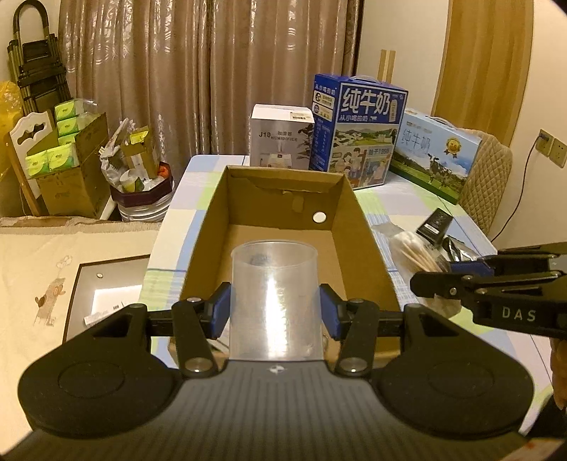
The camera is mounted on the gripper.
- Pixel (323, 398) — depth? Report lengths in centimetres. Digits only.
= 4.9
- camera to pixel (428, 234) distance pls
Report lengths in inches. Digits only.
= 16.4
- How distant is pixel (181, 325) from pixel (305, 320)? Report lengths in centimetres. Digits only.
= 6.5
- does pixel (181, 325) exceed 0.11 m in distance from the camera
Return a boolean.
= false
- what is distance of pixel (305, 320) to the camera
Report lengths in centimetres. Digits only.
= 12.4
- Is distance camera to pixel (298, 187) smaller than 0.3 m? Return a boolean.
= false
